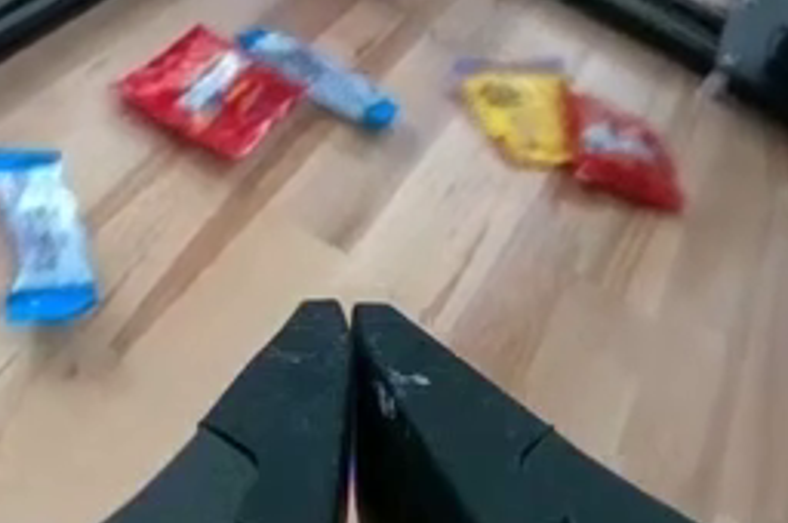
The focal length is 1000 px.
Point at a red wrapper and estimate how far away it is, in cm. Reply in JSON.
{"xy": [201, 90], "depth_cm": 48.2}
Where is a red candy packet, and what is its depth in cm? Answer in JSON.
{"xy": [623, 161], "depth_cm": 54.2}
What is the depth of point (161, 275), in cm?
40.2
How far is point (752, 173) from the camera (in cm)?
58.9
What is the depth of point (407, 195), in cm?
48.3
